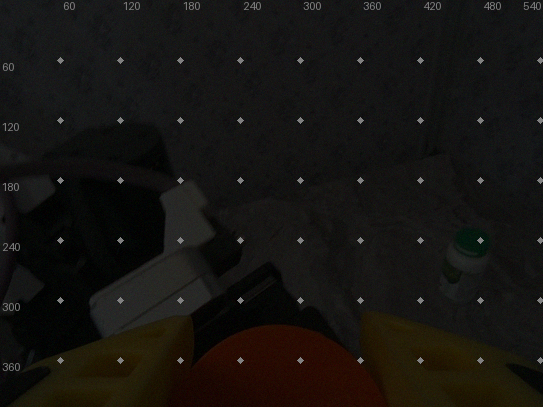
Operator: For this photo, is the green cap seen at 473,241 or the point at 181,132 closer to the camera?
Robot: Of the green cap seen at 473,241 and the point at 181,132, nearest the camera position is the green cap seen at 473,241.
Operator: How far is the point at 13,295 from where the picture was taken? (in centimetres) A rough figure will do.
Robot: The range from the camera to the point at 13,295 is 35cm.
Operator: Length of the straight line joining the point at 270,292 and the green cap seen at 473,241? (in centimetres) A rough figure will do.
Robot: The point at 270,292 and the green cap seen at 473,241 sit about 35cm from each other.
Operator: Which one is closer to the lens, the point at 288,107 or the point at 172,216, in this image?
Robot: Comparing how far the point at 288,107 and the point at 172,216 are from the camera, the nearer is the point at 172,216.
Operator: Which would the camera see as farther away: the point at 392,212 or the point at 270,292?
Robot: Of the point at 392,212 and the point at 270,292, the one farther from the camera is the point at 392,212.
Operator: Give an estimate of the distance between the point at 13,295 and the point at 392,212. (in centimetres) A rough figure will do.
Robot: A straight line from the point at 13,295 to the point at 392,212 would be 59cm long.
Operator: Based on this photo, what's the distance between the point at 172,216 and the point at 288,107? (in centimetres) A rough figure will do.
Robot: From the point at 172,216 to the point at 288,107 it is 58cm.
